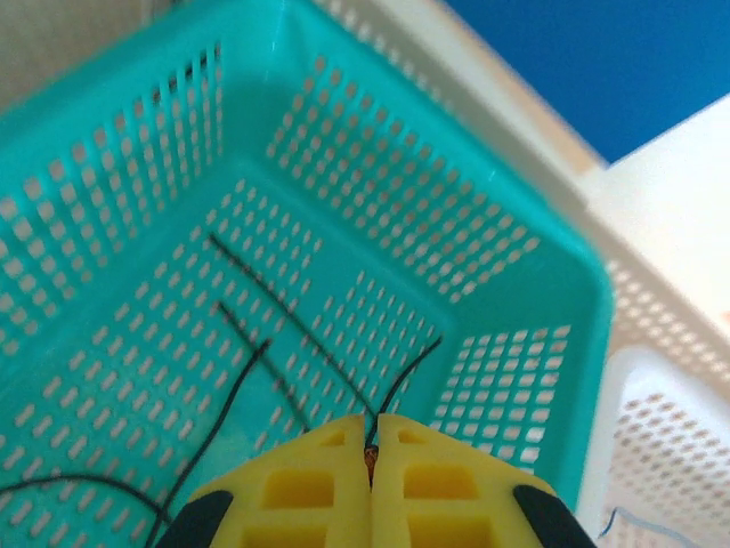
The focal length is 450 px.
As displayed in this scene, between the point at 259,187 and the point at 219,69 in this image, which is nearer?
the point at 219,69

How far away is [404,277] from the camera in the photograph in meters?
0.311

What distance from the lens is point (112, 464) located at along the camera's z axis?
0.207 m

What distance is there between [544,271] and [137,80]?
0.229 metres

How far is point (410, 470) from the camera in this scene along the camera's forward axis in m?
0.071

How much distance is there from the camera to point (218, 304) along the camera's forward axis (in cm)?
25.5

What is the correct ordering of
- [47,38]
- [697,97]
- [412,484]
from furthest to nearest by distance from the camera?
[47,38]
[697,97]
[412,484]

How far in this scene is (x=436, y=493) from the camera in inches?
2.88

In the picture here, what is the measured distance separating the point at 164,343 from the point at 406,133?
0.566 ft

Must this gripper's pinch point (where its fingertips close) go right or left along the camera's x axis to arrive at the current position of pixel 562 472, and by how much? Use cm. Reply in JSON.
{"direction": "right", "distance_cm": 8.6}

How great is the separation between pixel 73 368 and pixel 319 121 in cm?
18.2

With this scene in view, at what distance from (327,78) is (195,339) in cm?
15.8

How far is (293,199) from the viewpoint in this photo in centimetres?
29.6

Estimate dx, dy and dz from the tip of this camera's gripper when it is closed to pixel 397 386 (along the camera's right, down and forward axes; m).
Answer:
(0.019, 0.036, 0.189)

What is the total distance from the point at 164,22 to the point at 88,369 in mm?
163

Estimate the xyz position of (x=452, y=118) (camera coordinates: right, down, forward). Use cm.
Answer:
(4.7, -8.5, 24.4)

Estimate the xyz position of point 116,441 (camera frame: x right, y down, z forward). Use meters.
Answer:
(-0.118, 0.080, 0.211)

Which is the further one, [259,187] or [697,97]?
[259,187]

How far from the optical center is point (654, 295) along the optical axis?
0.304 m

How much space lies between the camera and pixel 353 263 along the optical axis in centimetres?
30.2

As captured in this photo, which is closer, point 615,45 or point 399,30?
point 615,45

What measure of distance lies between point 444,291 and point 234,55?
0.629 ft

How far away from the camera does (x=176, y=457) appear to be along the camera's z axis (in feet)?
0.722

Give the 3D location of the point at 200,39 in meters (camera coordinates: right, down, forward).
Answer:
(-0.072, -0.102, 0.194)

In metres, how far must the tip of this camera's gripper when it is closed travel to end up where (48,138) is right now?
0.148

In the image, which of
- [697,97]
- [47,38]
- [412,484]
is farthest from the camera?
[47,38]

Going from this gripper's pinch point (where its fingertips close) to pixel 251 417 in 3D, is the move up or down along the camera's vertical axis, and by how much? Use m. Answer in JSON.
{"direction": "down", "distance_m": 0.043}
